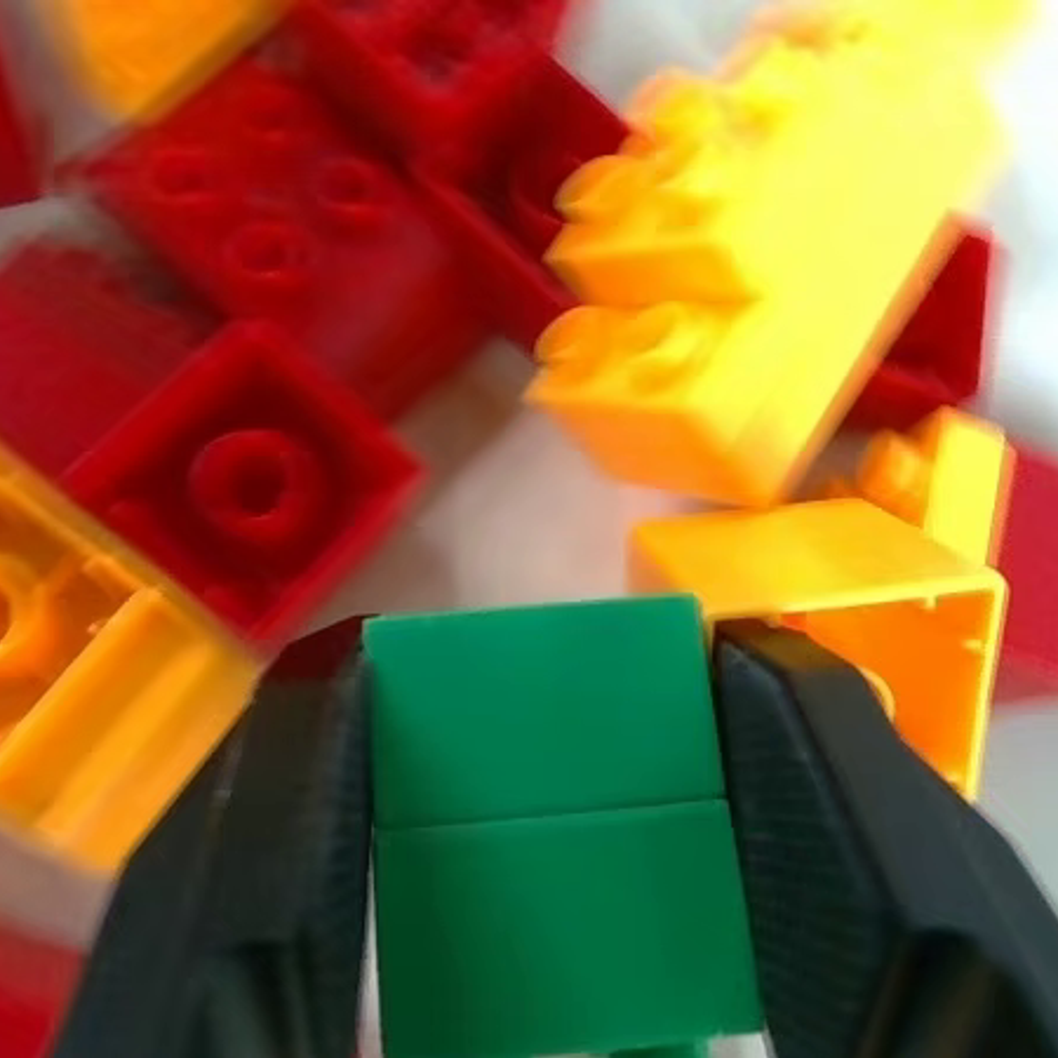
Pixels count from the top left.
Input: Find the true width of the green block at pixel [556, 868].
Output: 0.8 in
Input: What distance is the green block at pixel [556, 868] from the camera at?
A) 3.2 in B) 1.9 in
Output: A
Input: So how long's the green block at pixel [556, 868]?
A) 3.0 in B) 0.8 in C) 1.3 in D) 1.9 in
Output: C
